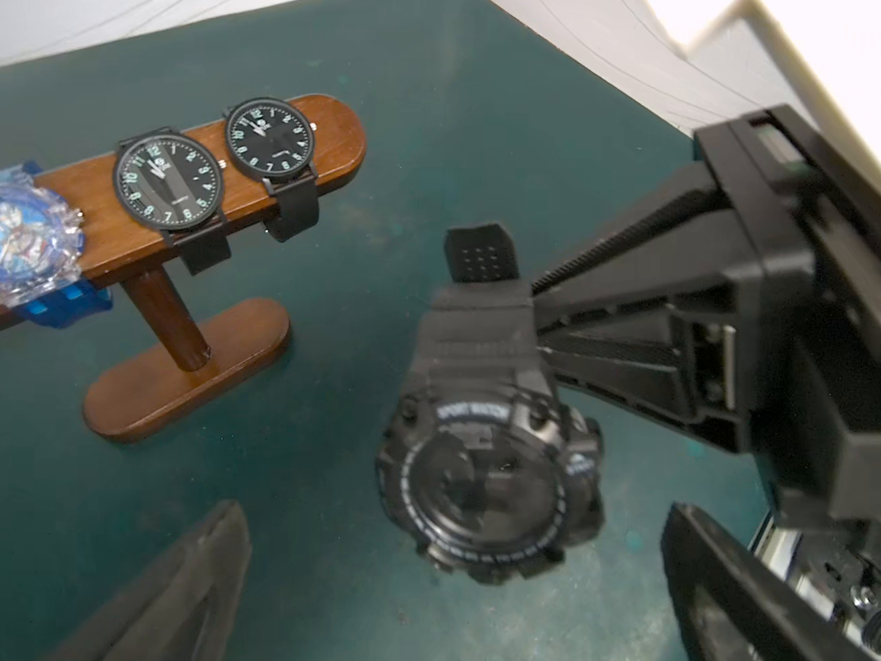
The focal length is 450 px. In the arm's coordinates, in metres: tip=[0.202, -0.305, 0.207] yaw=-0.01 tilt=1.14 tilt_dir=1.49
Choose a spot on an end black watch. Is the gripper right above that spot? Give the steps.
End black watch: pixel (268, 128)
Going straight down, the gripper lands at: (447, 541)
Offset right in the picture ≈ -0.084 m
Offset up in the picture ≈ 0.163 m
Picture right, in the arm's axes = (cos(yaw), sin(yaw)) = (cos(-0.01), sin(-0.01)) = (1.000, -0.010)
Picture up, in the arm's axes = (-sin(yaw), cos(yaw)) = (0.010, 1.000)
Move = offset right × picture right + offset up × picture up = -0.084 × (1.000, -0.010) + 0.163 × (0.010, 1.000) = (-0.082, 0.164) m
New position = tip + move = (0.202, -0.305) + (-0.082, 0.164) = (0.120, -0.141) m
Length of the move = √((-0.082)² + 0.164²) = 0.183 m
Lined up (within 0.02 m)? 0.183 ≥ 0.02, so no
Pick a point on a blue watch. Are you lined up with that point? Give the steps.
Blue watch: pixel (9, 234)
Going straight down, the gripper lands at: (447, 541)
Offset right in the picture ≈ -0.153 m
Offset up in the picture ≈ 0.088 m
Picture right, in the arm's axes = (cos(yaw), sin(yaw)) = (cos(-0.01), sin(-0.01)) = (1.000, -0.010)
Picture up, in the arm's axes = (-sin(yaw), cos(yaw)) = (0.010, 1.000)
Move = offset right × picture right + offset up × picture up = -0.153 × (1.000, -0.010) + 0.088 × (0.010, 1.000) = (-0.152, 0.090) m
New position = tip + move = (0.202, -0.305) + (-0.152, 0.090) = (0.050, -0.215) m
Length of the move = √((-0.152)² + 0.090²) = 0.177 m
Lined up (within 0.02 m)? 0.177 ≥ 0.02, so no
